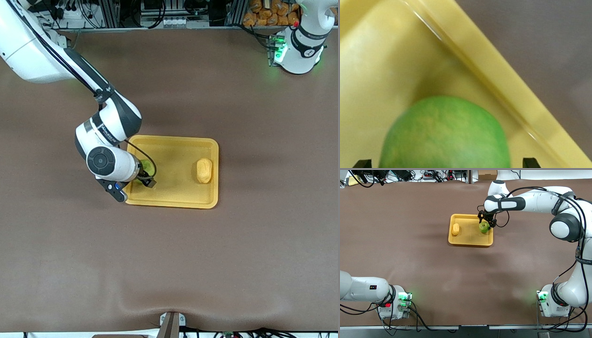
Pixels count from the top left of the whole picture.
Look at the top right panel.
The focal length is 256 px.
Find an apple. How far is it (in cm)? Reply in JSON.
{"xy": [444, 162], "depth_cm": 12.2}
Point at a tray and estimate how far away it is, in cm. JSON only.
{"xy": [351, 63], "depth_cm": 16.0}
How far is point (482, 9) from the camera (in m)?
0.159
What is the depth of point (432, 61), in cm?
16.3
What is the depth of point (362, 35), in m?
0.153
